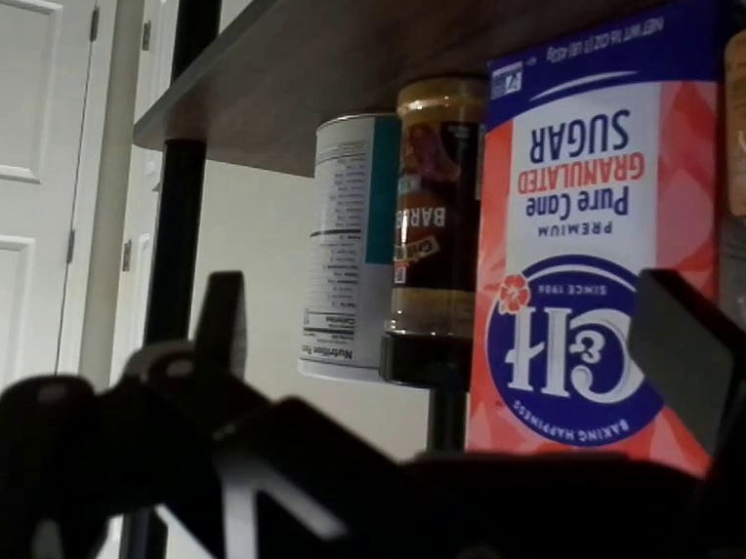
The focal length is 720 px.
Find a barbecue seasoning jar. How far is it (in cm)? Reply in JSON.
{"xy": [442, 104], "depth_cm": 31.3}
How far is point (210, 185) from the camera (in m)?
1.659
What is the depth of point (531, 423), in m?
0.246
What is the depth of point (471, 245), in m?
0.301
